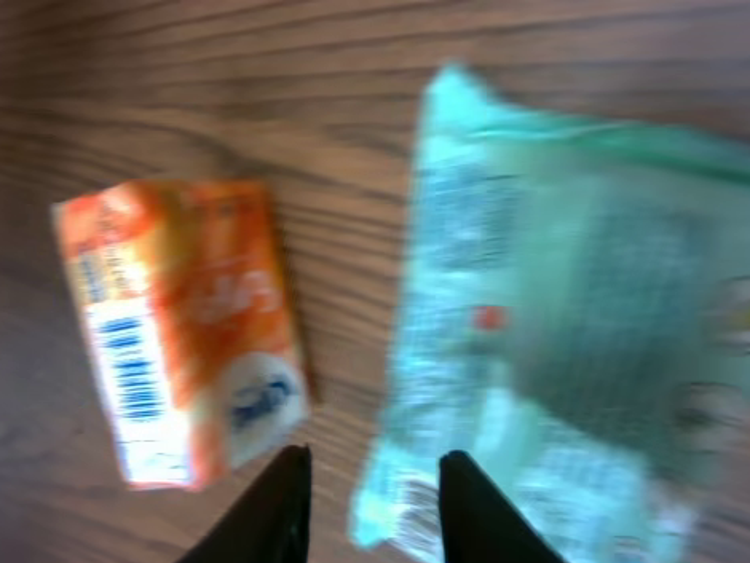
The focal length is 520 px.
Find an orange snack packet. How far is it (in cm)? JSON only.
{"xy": [166, 241], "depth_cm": 12.2}
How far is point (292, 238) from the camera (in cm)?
15.7
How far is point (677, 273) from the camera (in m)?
0.086
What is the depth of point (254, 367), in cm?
14.5
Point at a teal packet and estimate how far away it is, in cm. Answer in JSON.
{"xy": [624, 248], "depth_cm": 9.0}
